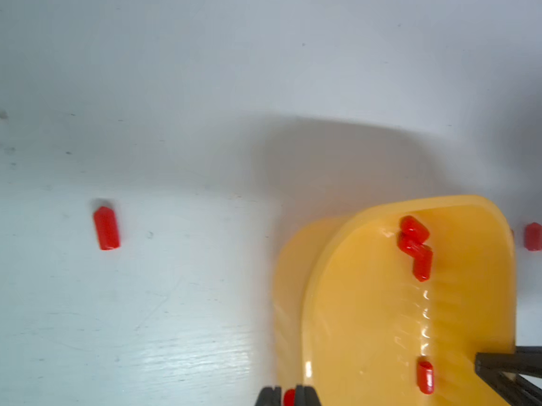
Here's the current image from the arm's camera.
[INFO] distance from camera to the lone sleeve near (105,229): 19.2 centimetres.
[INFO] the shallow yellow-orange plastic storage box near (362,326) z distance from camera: 23.6 centimetres.
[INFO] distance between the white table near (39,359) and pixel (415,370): 26.8 centimetres.
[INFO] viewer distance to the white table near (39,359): 19.2 centimetres.
